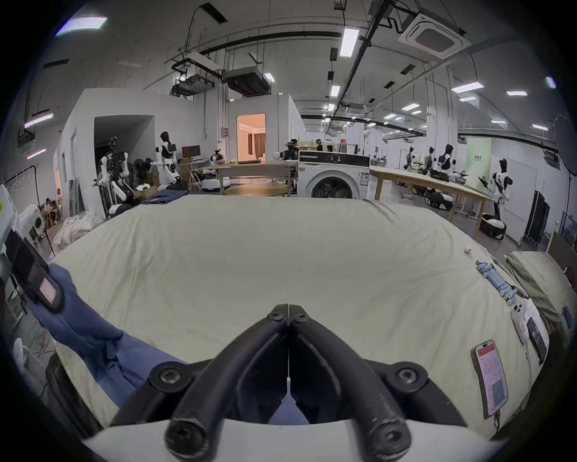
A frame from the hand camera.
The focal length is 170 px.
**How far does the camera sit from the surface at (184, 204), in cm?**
86.2

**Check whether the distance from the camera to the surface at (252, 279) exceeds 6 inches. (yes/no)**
yes

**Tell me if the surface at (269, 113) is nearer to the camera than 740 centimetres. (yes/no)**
yes

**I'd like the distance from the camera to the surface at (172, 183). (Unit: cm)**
306.5

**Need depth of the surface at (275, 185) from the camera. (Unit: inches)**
80.0

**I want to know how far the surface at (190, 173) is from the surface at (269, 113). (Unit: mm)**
3523

